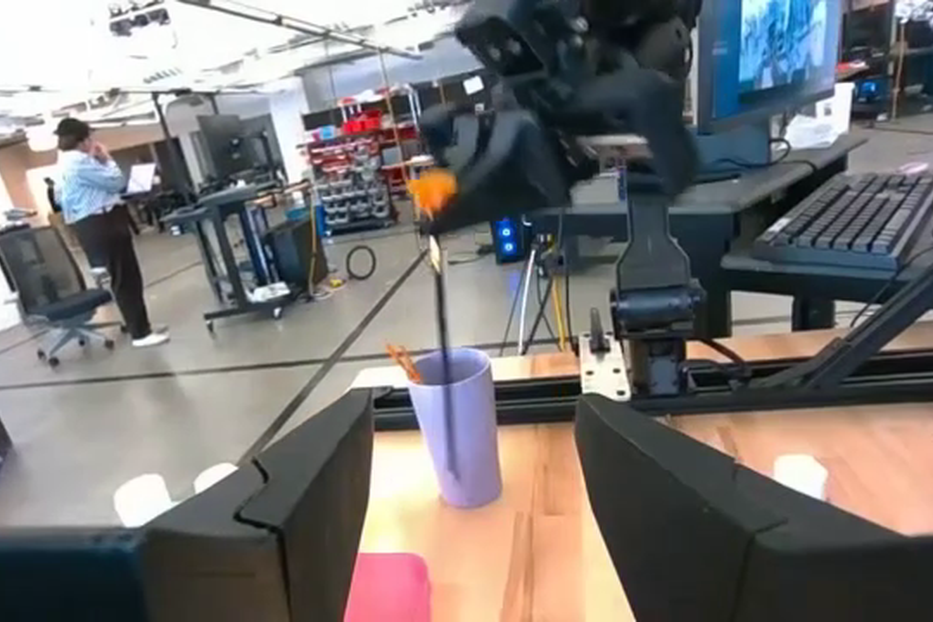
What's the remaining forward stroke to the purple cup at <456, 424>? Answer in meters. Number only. 0.319
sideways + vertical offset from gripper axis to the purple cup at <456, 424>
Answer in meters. right: 0.016, then down: 0.193
